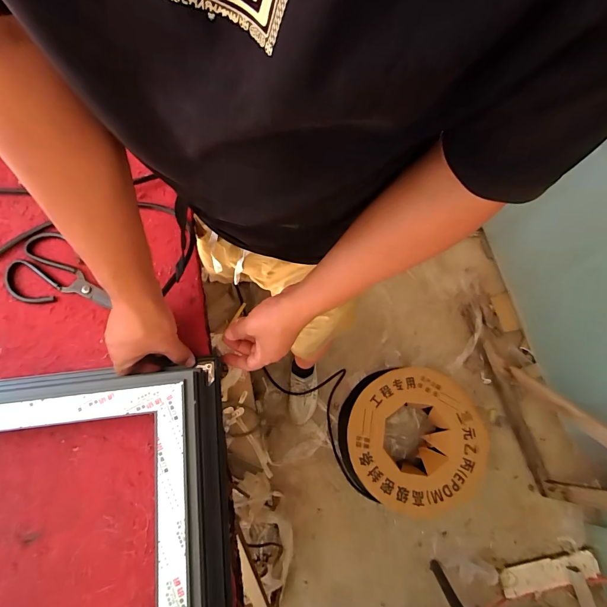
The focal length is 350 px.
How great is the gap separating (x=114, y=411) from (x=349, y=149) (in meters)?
0.41

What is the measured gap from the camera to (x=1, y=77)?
0.25 metres

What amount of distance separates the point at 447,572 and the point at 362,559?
11.11 inches

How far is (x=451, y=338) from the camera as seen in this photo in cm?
133.5

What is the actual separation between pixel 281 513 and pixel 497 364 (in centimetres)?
91.8

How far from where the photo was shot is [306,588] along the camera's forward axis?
3.777 ft

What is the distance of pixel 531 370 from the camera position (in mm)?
1272

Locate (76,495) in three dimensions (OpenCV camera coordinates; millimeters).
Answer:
(-304, 258, 464)

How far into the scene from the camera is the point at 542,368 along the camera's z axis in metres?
1.49

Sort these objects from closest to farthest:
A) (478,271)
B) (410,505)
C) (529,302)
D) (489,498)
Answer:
(410,505) < (489,498) < (478,271) < (529,302)

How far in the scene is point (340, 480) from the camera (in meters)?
1.25

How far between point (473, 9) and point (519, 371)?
137.3cm

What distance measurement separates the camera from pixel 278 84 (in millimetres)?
205

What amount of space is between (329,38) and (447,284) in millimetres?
1379

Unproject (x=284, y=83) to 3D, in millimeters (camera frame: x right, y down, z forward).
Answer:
(-11, -128, 202)

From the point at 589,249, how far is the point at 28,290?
179.1 cm

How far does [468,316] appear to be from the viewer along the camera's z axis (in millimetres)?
1346

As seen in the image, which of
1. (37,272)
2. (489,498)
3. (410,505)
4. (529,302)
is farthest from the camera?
(529,302)

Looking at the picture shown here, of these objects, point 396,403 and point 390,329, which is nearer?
point 396,403

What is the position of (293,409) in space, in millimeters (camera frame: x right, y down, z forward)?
(-37, 378, 1238)

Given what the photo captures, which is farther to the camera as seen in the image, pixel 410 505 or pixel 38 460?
pixel 410 505

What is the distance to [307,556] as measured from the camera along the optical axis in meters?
1.18
